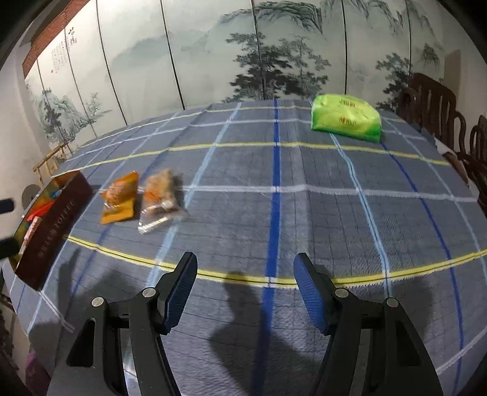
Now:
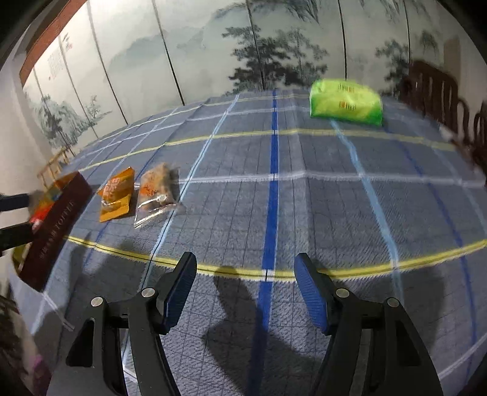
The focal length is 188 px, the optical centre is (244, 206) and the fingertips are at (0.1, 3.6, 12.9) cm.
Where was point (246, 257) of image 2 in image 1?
[250, 265]
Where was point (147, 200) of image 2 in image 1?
[152, 206]
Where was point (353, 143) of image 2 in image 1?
[351, 159]
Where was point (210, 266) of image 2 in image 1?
[215, 272]
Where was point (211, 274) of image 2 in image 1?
[216, 279]
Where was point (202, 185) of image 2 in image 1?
[206, 193]
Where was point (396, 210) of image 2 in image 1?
[389, 224]
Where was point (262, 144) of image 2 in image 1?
[265, 155]
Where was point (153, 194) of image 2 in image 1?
[158, 200]
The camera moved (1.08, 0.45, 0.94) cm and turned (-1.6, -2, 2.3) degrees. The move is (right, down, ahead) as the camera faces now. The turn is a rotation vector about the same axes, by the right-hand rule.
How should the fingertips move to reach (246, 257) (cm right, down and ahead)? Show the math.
Match in image 1: (250, 265)
Lens distortion: small
Without the rotation = (250, 265) rotated by (1.6, 2, -2.3) degrees = (259, 259)
Disparity in x = 259 - 246 = 13 px
Pixels from centre = 259 - 244 = 15 px
Depth = (focal length * move right - pixels from centre * move ahead) / disparity = (188 * 1.08 - 15 * 0.94) / 13 = (203.04 - 14.1) / 13 = 188.94 / 13 = 14.5 cm
Right of the camera = (x - centre x) * depth / focal length = (246 - 244) * 14.5 / 188 = 0.2 cm
Down from the camera = (y - centre y) * depth / focal length = (257 - 206) * 14.5 / 188 = 3.9 cm
Offset = (right, down, depth) - fingertips = (0.2, 3.9, 14.5) - (0.1, 3.6, 12.9) = (0.1, 0.3, 1.6) cm
Between the fingers? maybe
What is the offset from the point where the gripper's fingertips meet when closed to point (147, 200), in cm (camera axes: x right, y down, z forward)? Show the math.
Match in image 1: (152, 206)
Lens distortion: too large to triangulate
Depth: about 19.1 cm
Right of the camera: about -10.8 cm
Down from the camera: about -0.7 cm
Offset = (right, down, depth) - fingertips = (-10.8, -0.7, 19.1) - (0.1, 3.6, 12.9) = (-10.9, -4.3, 6.2) cm
Between the fingers? no
